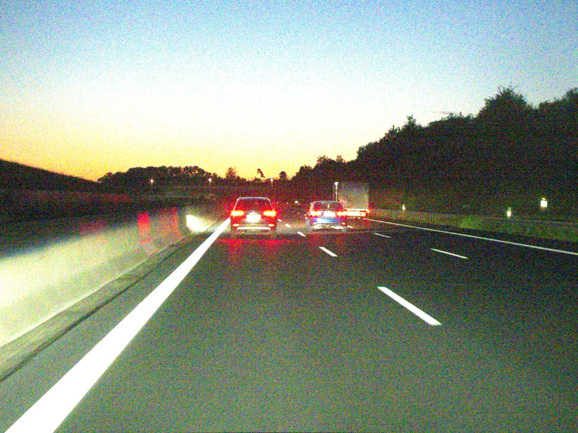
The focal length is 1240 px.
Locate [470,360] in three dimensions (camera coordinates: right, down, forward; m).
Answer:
(1.76, 1.39, 12.04)

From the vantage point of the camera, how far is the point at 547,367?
11382 mm

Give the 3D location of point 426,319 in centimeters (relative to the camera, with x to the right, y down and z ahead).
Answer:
(176, 131, 1586)

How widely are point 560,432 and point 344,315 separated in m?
8.17

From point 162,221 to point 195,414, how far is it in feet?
84.1

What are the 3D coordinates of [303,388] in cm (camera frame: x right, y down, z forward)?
(12, 139, 1007)

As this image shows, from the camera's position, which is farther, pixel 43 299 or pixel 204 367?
pixel 43 299

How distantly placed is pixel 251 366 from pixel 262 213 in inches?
1293

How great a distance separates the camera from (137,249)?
87.8 ft

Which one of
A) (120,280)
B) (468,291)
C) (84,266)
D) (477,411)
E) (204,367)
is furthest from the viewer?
(120,280)

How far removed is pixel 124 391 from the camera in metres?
9.72

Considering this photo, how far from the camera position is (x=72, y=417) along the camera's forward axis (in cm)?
861

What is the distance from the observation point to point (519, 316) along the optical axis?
1641 centimetres

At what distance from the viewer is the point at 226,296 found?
62.2 ft

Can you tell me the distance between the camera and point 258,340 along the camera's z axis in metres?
13.4

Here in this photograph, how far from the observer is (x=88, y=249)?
19404mm

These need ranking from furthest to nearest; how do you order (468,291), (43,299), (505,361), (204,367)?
(468,291) > (43,299) > (505,361) > (204,367)

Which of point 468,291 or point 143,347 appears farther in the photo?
point 468,291

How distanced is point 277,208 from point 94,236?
24509 millimetres

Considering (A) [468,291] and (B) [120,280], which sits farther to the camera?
(B) [120,280]

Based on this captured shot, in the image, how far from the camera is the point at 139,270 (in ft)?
82.9

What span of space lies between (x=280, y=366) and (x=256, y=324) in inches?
143

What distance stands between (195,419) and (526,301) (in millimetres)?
11163
